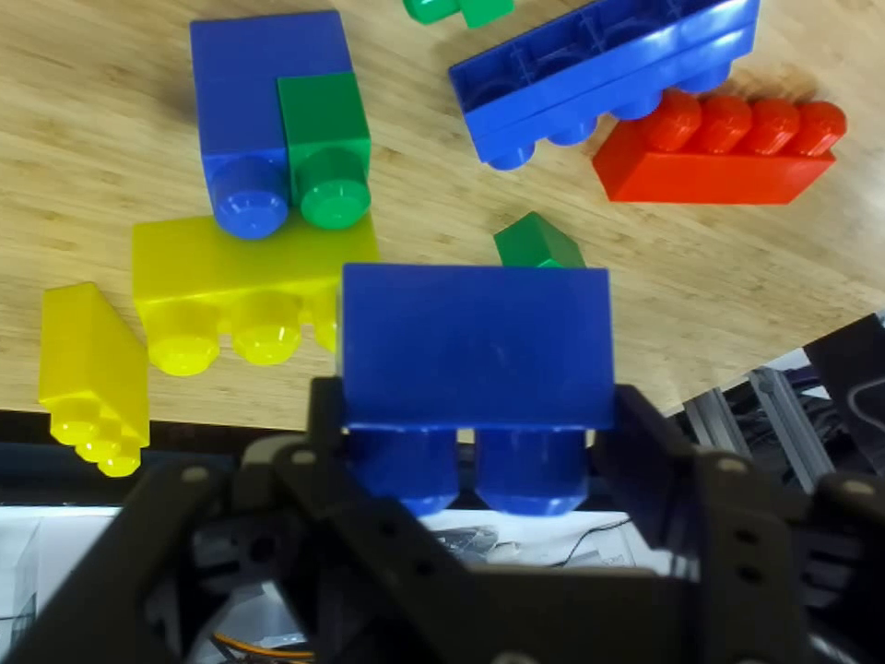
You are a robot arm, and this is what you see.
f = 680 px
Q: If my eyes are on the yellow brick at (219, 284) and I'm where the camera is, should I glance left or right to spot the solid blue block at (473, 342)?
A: Right.
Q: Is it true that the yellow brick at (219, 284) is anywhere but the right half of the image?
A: Yes.
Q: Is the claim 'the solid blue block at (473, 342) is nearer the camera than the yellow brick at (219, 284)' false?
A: No.
